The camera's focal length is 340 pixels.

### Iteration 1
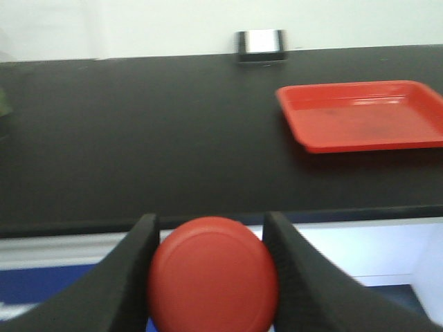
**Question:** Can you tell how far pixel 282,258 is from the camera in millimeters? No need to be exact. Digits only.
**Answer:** 94


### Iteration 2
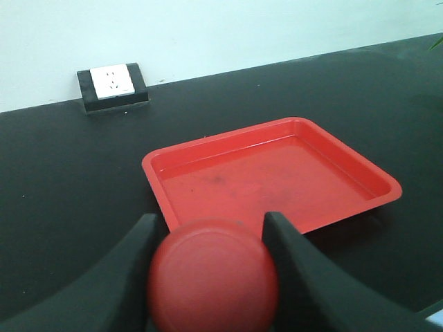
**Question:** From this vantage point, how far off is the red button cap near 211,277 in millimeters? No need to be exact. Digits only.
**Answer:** 90

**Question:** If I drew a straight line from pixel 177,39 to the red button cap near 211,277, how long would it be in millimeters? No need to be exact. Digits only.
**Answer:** 860

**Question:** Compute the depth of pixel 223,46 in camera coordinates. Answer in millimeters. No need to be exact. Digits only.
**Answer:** 941

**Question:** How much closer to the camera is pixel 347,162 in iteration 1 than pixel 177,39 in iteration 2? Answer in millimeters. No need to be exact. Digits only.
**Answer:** 289

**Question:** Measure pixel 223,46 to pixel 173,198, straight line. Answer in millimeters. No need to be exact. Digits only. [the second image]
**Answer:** 555

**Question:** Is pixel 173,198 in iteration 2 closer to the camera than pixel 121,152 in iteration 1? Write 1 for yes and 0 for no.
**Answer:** 1

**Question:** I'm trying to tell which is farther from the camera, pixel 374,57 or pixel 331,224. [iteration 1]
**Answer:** pixel 374,57

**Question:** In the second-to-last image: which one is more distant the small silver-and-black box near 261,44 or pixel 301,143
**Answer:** small silver-and-black box near 261,44

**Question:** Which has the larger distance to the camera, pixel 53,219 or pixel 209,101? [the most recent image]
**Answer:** pixel 209,101

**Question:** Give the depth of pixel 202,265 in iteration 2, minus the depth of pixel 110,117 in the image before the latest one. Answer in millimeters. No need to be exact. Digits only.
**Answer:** -682

